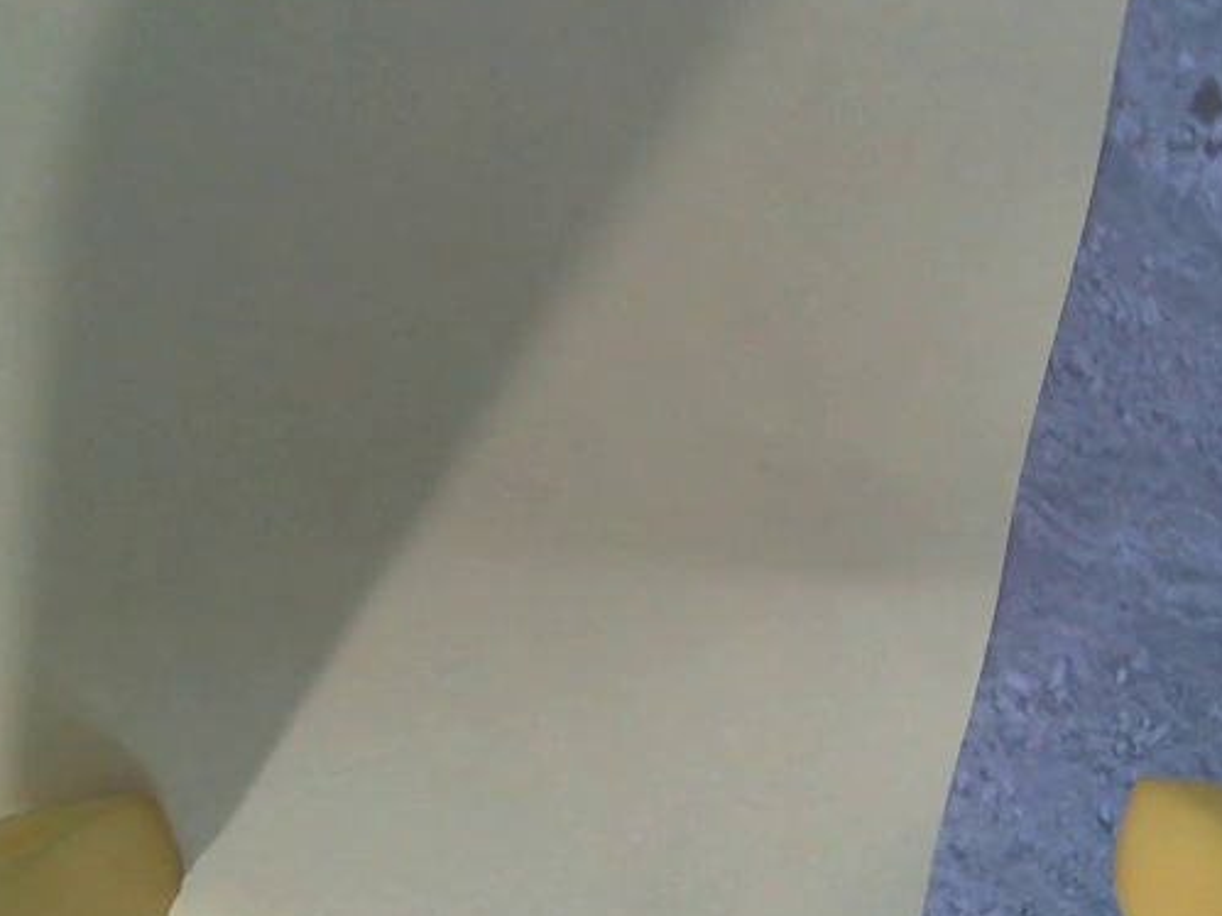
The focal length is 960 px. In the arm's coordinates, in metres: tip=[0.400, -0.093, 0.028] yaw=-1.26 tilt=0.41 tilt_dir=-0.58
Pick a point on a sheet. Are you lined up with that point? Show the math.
Sheet: at (559, 380)
Going straight down, the gripper lands at: (591, 773)
Offset right in the picture ≈ -0.004 m
Offset up in the picture ≈ 0.044 m
Picture right, in the arm's axes = (cos(yaw), sin(yaw)) = (cos(-1.26), sin(-1.26)) = (0.306, -0.952)
Picture up, in the arm's axes = (-sin(yaw), cos(yaw)) = (0.952, 0.306)
Move = offset right × picture right + offset up × picture up = -0.004 × (0.306, -0.952) + 0.044 × (0.952, 0.306) = (0.041, 0.017) m
Goal = tip + move = (0.400, -0.093) + (0.041, 0.017) = (0.441, -0.076) m
Distance to move = √(0.041² + 0.017²) = 0.044 m
Lined up (within 0.02 m)? 0.044 ≥ 0.02, so no
